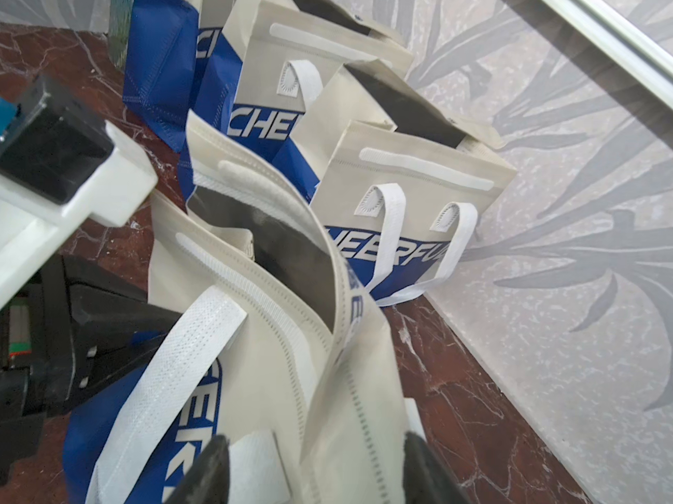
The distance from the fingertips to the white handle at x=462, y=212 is 259 millimetres.
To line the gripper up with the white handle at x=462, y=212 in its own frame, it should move 127 millimetres to the right and 21 millimetres down.
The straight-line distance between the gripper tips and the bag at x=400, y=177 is 219 millimetres.
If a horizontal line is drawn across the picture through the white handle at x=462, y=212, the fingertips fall below it.
